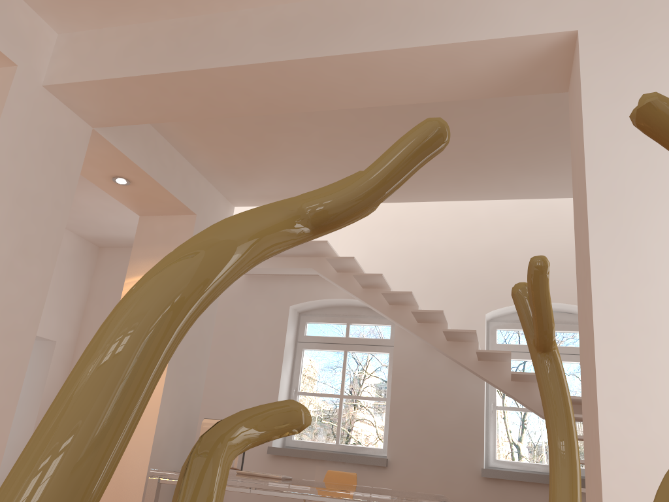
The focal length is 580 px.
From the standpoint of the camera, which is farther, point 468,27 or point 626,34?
point 468,27

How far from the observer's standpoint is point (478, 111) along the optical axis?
13.6ft

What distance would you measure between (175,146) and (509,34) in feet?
10.5

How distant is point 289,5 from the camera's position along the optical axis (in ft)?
10.9

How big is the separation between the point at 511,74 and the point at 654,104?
314cm

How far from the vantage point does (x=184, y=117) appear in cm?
386

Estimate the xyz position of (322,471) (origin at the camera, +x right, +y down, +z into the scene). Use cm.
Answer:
(-13, 237, 623)

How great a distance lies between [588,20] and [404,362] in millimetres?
4336

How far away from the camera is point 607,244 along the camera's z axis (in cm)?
238

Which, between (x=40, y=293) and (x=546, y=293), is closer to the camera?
(x=546, y=293)

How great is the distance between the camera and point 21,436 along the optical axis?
22.9ft

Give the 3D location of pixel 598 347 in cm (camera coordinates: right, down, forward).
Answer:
(103, 37, 225)

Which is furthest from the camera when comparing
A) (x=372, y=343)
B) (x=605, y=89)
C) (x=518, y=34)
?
(x=372, y=343)

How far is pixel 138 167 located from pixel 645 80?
3.61 meters

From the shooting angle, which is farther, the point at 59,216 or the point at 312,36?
the point at 59,216

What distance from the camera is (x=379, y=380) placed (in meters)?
8.52

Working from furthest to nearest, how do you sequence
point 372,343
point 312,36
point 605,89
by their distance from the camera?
point 372,343 > point 312,36 > point 605,89

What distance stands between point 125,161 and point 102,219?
2737mm

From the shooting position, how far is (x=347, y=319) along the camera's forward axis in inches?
280

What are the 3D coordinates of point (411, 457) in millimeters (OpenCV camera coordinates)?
(807, 2147, 6036)

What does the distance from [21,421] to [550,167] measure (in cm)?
664

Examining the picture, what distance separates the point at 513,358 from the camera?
642 cm

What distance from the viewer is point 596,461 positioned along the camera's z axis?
2.21 meters
